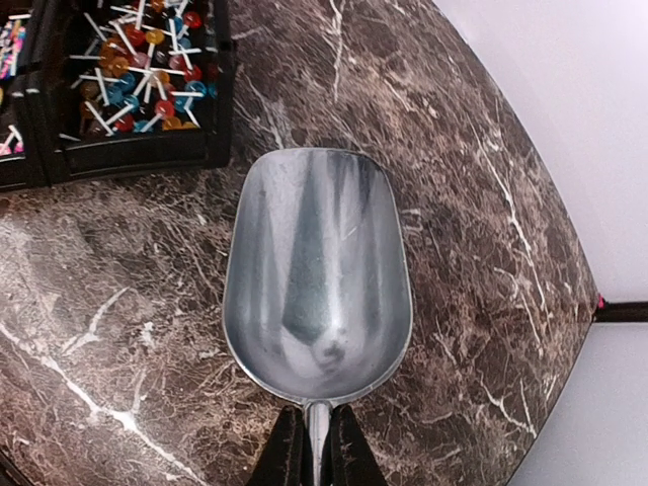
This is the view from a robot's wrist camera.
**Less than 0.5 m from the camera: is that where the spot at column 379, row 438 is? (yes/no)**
yes

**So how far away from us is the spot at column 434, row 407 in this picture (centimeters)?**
about 31 cm

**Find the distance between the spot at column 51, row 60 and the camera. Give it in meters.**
about 0.14 m

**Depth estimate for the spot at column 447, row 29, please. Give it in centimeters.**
about 41 cm

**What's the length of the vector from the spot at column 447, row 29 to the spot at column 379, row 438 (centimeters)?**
about 52 cm

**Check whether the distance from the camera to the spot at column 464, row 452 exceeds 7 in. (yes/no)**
yes

